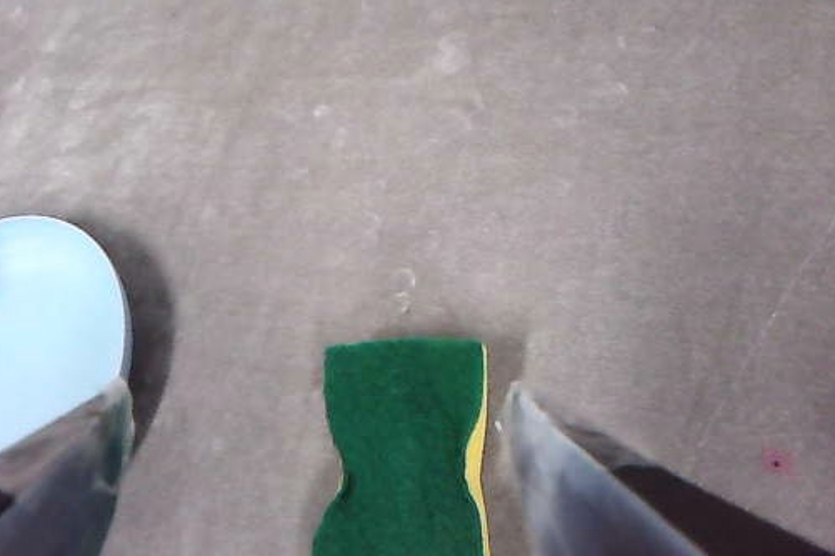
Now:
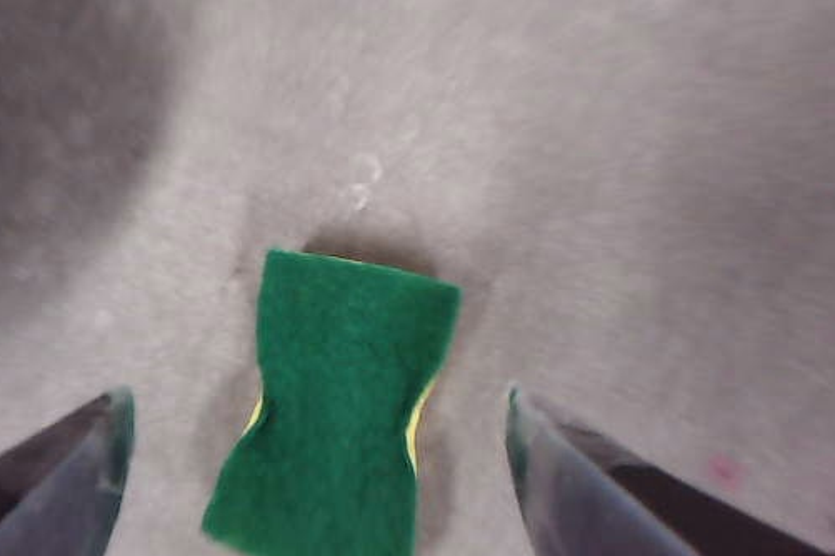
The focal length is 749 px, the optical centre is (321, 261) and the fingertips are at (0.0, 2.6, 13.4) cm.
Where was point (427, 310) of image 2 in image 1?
[455, 363]
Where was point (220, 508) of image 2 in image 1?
out of view
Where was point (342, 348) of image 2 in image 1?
[392, 409]
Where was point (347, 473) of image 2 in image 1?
[413, 510]
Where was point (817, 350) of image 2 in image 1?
[828, 333]
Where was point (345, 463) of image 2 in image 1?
[410, 502]
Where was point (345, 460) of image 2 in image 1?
[410, 499]
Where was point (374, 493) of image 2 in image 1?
[439, 524]
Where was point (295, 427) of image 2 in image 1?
[368, 485]
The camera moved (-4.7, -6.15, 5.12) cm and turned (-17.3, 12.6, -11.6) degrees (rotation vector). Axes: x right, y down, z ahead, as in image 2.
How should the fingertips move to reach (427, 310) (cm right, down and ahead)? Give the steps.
Same point in image 1: (455, 363)
Lens distortion: small
Without the rotation = (455, 363) rotated by (17.3, -12.6, 11.6) degrees = (289, 144)
Disparity in y = 144 − 310 = -166 px
Pixels from centre = 144 − 261 = -117 px
Depth = (focal length × move down − pixels from centre × move ahead) ÷ disparity = (749 × (-6.15) − (-117) × 5.12) ÷ (-166) = (-4606.35 − (-599.04)) ÷ (-166) = -4007.31 ÷ (-166) = 24.1 cm
Right of the camera = (x − centre x) × depth ÷ focal length = (427 − 321) × 24.1 ÷ 749 = 3.4 cm
Down from the camera = (y − centre y) × depth ÷ focal length = (310 − 261) × 24.1 ÷ 749 = 1.6 cm
Offset = (right, down, depth) − fingertips = (3.4, 1.6, 24.1) − (0.0, 2.6, 13.4) = (3.4, -1.0, 10.7) cm
Would the fingertips close on that exact spot? no
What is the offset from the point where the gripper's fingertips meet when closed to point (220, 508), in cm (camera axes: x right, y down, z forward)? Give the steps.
Same point in image 1: out of view, so can't triangulate
Depth ≈ 24.2 cm
Right of the camera = (x − centre x) × depth ÷ focal length = (220 − 321) × 24.2 ÷ 749 = -3.3 cm
Down from the camera = (y − centre y) × depth ÷ focal length = (508 − 261) × 24.2 ÷ 749 = 8.0 cm
Offset = (right, down, depth) − fingertips = (-3.3, 8.0, 24.2) − (0.0, 2.6, 13.4) = (-3.3, 5.4, 10.8) cm
Would the fingertips close on that exact spot? no
